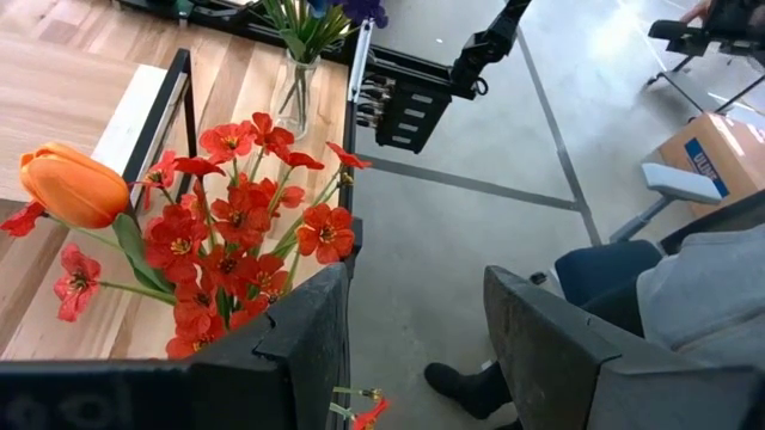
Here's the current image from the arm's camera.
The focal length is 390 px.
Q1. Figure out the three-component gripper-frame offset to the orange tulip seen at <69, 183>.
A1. 0.153 m left, 0.011 m up, 0.071 m forward

